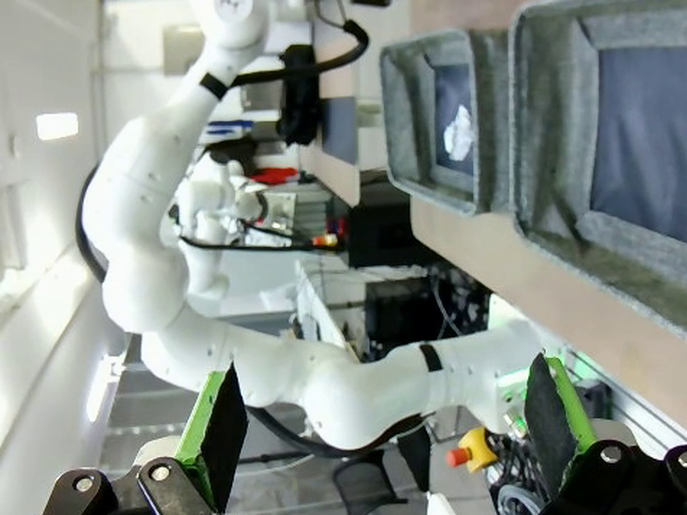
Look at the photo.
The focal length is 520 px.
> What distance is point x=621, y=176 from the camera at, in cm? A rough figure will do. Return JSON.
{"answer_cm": 43}
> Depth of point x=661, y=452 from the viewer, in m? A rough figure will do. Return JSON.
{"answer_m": 0.56}
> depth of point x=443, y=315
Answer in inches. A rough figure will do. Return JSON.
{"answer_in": 113}
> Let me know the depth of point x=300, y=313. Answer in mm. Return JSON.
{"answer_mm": 2765}
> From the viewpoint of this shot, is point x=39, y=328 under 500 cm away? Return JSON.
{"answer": true}
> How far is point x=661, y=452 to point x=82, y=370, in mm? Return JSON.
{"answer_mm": 4236}
